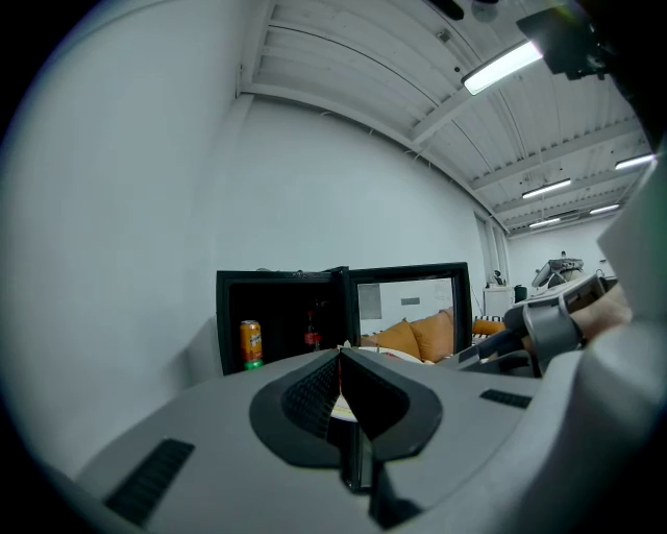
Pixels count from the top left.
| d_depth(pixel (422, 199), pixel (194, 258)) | 0.939 meters. |
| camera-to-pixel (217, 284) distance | 0.345 meters. |
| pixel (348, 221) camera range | 1.130 meters. |
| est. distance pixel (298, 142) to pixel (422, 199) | 1.443 meters. |
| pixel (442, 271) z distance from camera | 0.397 meters. |
